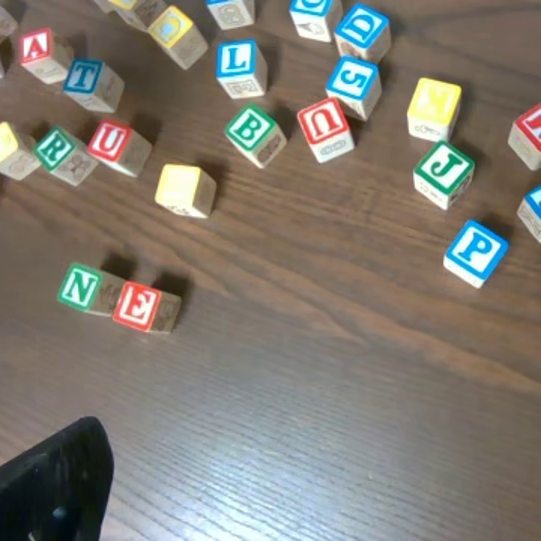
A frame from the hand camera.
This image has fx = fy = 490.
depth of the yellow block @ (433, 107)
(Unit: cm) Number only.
33.3
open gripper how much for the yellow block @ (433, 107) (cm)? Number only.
3.1
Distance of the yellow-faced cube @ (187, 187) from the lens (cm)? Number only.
35.3
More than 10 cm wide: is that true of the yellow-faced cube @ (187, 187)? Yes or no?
no
